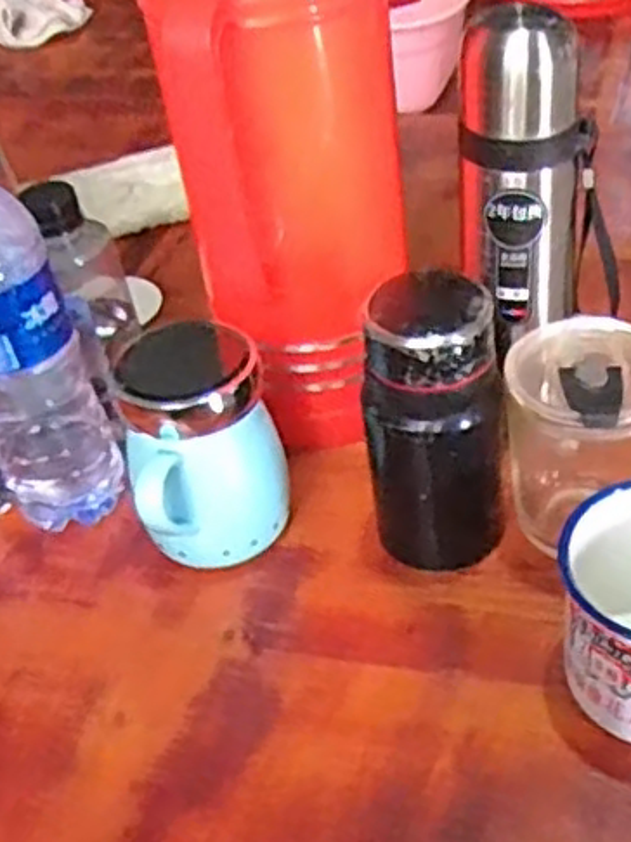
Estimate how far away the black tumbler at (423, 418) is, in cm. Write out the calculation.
Edges: (433, 268), (431, 570)
Physical size ≈ 15.9 cm
Size in pixels = √((433 - 431)² + (570 - 268)²) = 302 px
Focal length ≈ 990 px
Depth = focal length · physical size / size in pixels = 990 · 15.9 / 302 = 52.1 cm
